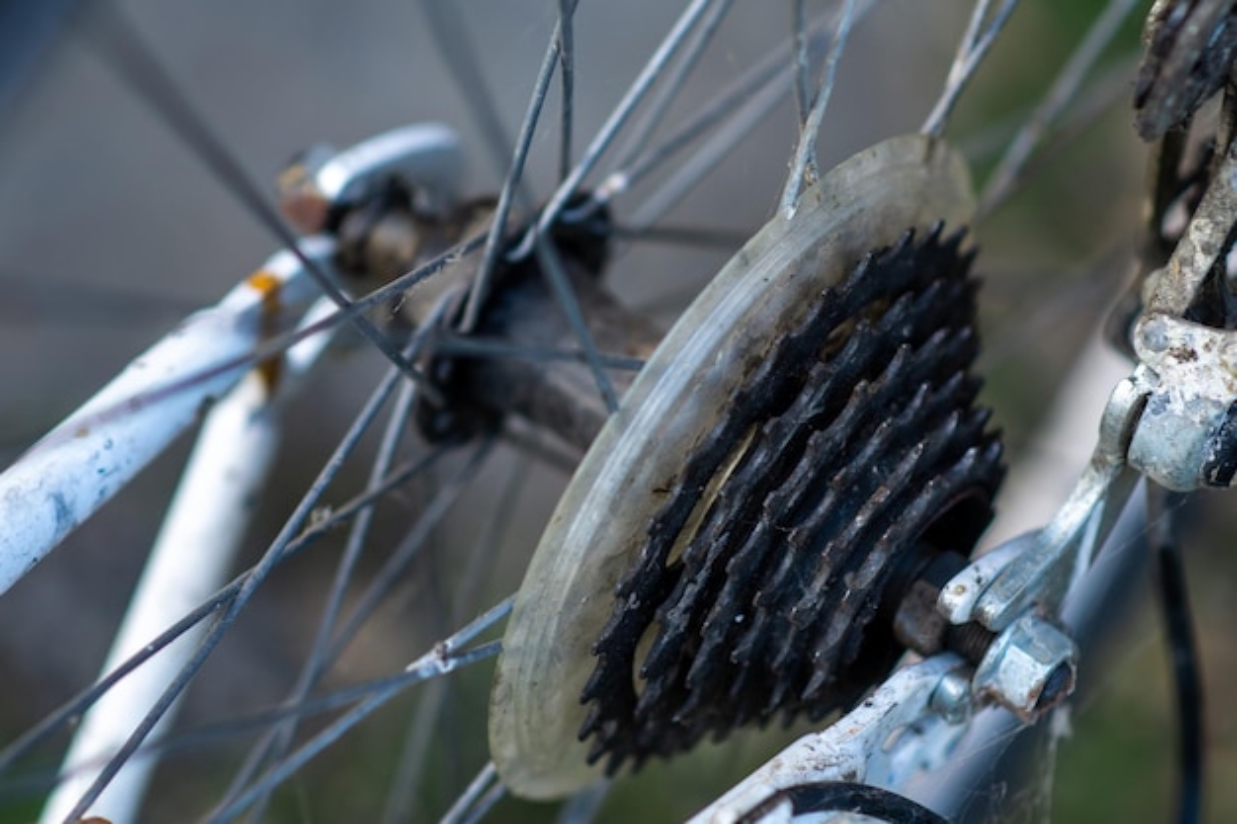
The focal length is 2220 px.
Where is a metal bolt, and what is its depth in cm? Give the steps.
Pixel: (1028, 668)
Edges: (987, 696), (1068, 637)
Size in the image = √((1068 - 987)² + (696 - 637)²) = 100 px
Real size ≈ 1.7 cm
Distance = focal length · real size / size in the image = 2220 · 1.7 / 100 = 37.7 cm
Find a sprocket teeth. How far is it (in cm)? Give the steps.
Pixel: (803, 514)
Edges: (617, 767), (973, 253)
Size in the image = √((973 - 617)² + (767 - 253)²) = 625 px
Real size ≈ 10.4 cm
Distance = focal length · real size / size in the image = 2220 · 10.4 / 625 = 36.9 cm
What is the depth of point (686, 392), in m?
0.36
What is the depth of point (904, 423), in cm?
37.1
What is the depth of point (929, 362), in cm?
37.9
